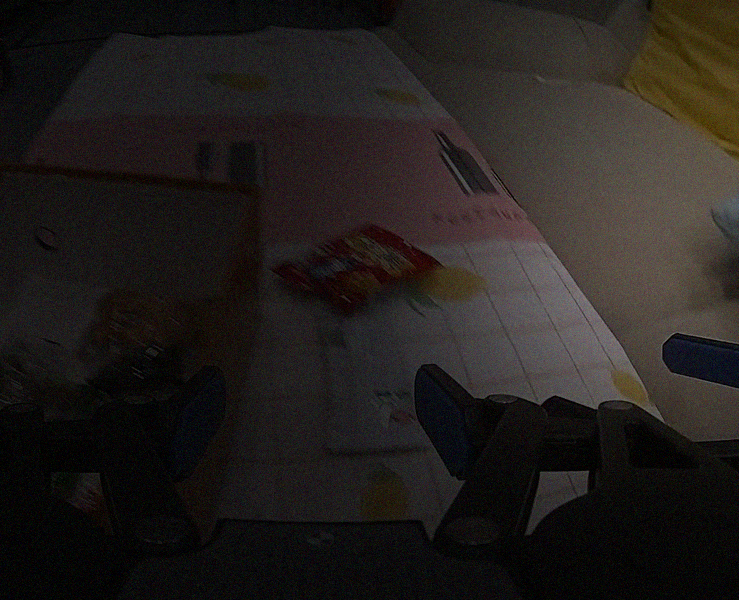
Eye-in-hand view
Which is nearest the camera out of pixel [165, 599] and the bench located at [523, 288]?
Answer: pixel [165, 599]
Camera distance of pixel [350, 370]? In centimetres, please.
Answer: 37.2
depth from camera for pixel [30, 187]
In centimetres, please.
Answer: 32.9
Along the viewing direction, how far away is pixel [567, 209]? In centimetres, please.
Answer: 60.7
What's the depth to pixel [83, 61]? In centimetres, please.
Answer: 187.4
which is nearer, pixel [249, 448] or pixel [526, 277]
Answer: pixel [249, 448]
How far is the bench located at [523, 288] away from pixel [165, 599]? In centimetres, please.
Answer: 45.6
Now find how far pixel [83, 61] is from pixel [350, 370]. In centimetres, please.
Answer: 220.7
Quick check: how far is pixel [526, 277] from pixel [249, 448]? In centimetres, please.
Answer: 30.2
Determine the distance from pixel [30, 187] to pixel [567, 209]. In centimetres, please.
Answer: 56.8
